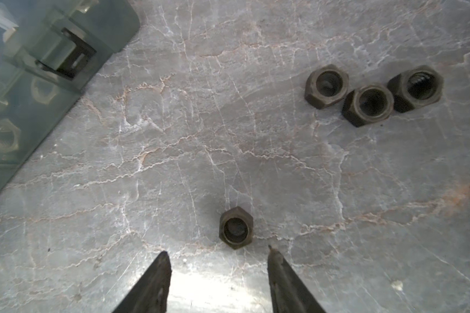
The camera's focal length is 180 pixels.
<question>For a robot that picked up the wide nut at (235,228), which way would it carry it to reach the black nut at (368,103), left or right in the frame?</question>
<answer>Right.</answer>
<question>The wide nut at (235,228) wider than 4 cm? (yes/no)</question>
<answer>No.</answer>
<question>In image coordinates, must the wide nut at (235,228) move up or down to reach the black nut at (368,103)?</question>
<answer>Up.</answer>
